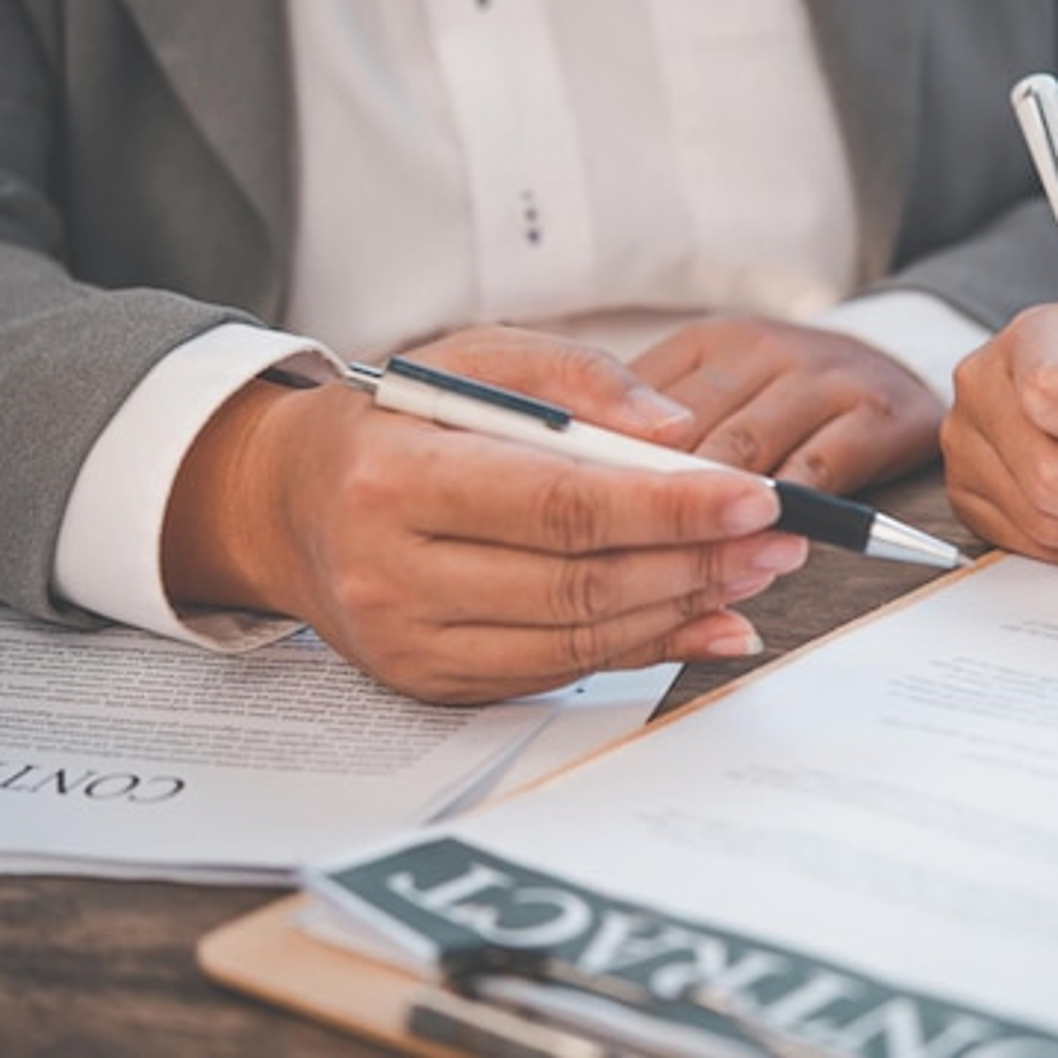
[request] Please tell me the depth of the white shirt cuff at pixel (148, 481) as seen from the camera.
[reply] about 71.4 cm
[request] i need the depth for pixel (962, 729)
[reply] about 62.9 cm
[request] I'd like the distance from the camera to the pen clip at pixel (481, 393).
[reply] about 66.0 cm
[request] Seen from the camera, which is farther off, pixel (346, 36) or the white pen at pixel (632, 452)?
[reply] pixel (346, 36)
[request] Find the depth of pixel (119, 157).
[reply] about 94.8 cm
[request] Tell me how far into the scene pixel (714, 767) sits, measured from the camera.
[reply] about 62.1 cm
